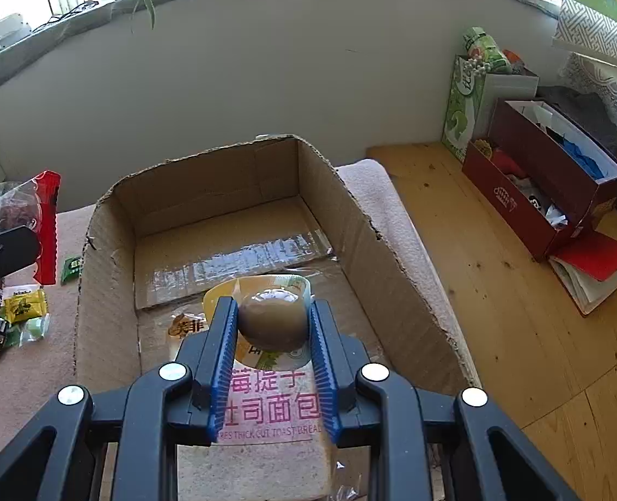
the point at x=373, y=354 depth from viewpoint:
19.7 cm
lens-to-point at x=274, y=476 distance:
12.4 cm
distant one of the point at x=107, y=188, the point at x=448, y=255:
The point at x=107, y=188
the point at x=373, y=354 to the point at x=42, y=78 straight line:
77.2 cm
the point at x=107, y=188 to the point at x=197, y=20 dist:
46.1 cm
